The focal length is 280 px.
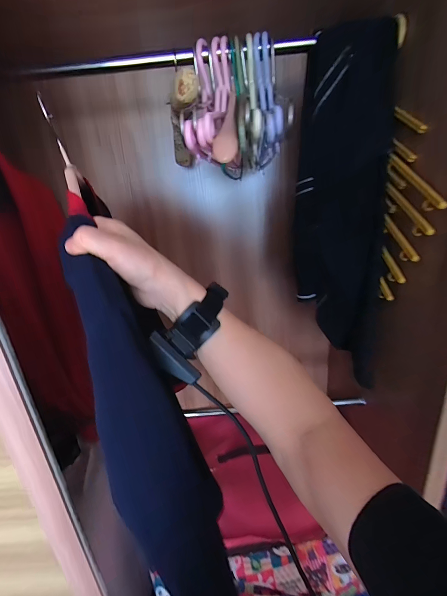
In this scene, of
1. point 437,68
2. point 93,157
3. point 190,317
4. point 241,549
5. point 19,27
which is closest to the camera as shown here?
point 190,317

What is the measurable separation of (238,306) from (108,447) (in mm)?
689

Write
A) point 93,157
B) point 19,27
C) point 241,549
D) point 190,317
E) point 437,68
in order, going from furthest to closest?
1. point 93,157
2. point 241,549
3. point 19,27
4. point 437,68
5. point 190,317

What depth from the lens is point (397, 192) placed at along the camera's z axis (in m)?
0.488

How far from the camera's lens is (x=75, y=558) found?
452mm

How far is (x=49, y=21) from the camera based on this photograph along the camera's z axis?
0.494 meters

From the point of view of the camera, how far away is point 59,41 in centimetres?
51.6

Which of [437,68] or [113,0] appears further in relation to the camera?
[113,0]

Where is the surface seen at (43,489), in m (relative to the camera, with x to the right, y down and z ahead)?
(-0.252, 0.268, 0.393)

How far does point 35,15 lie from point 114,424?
680mm

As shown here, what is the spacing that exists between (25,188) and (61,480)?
59.3 cm

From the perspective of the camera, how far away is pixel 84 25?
509 mm

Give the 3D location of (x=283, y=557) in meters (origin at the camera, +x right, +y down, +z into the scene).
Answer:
(0.139, 0.596, 0.647)

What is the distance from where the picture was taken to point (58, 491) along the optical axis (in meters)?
0.406

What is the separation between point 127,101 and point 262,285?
61.9 cm

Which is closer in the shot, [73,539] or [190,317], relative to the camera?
[190,317]

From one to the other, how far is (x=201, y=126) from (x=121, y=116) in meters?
0.519

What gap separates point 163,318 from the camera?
11.50 inches

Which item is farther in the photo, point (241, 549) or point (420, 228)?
point (241, 549)

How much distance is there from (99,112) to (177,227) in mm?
346

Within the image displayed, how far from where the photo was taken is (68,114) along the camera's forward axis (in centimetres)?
73.1

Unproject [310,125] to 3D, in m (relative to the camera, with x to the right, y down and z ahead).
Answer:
(0.166, -0.329, 0.539)

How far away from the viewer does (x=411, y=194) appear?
456 mm
